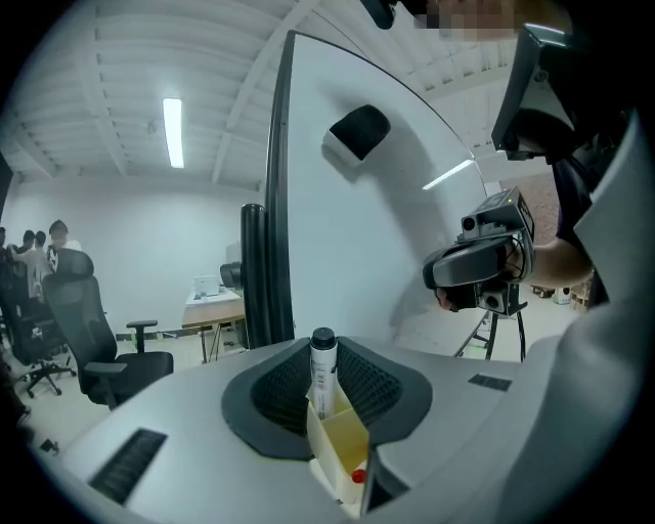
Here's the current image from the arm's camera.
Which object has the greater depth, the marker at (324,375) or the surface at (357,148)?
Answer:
surface at (357,148)
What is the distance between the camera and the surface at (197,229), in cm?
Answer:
220.6
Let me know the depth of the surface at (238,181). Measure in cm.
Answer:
264.5
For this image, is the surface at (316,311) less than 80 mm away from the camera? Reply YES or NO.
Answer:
NO
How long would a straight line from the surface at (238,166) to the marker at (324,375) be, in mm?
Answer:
3177
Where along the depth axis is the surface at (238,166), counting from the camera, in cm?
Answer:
228.1
